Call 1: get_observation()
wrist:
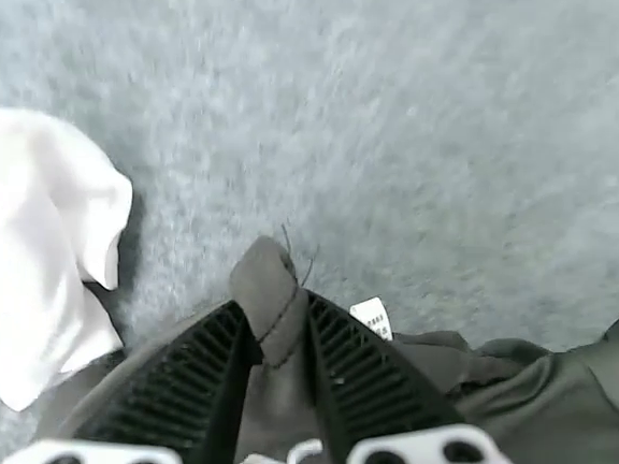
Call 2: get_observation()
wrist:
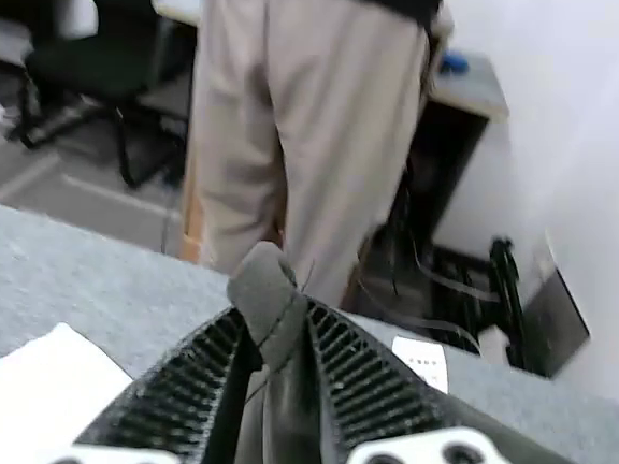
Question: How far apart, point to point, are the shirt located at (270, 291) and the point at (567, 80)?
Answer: Best guess: 128.4 cm.

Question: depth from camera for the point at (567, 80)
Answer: 117.7 cm, roughly.

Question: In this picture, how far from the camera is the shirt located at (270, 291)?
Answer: Somewhere near 12.0 cm.

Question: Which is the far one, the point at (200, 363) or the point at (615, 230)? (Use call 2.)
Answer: The point at (615, 230), it's more distant.

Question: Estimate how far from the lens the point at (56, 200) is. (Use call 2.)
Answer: Maybe 175.1 cm.

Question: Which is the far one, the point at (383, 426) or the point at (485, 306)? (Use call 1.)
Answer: My answer is the point at (485, 306).

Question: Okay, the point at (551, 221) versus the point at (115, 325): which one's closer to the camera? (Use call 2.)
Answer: The point at (115, 325).

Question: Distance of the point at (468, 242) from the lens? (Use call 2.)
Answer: 152.8 cm from the camera.

